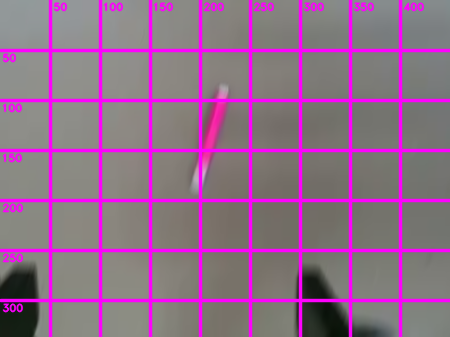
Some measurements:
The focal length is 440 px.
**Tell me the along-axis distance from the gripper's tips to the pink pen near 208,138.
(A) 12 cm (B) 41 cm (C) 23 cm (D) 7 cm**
(B) 41 cm

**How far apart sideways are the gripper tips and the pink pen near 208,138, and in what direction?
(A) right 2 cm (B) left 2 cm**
(A) right 2 cm

